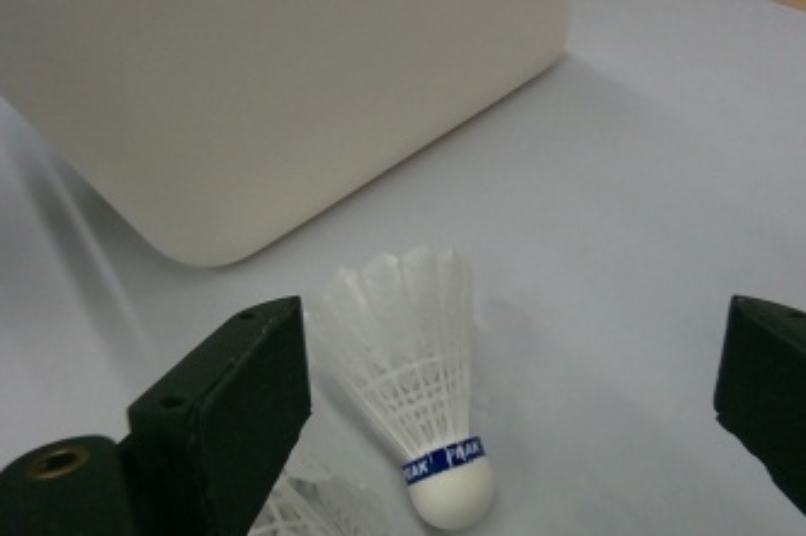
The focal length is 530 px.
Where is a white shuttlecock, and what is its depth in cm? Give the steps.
Position in the image: (392, 311)
Endpoints: (384, 256), (410, 498)
Span in pixels = sqrt((410 - 384)**2 + (498 - 256)**2) = 243 px
Real span ~ 7.1 cm
Depth = focal length * real span / span in pixels = 530 * 7.1 / 243 = 15.5 cm
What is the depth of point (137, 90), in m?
0.162
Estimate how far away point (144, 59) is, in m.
0.157
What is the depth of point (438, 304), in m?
0.159
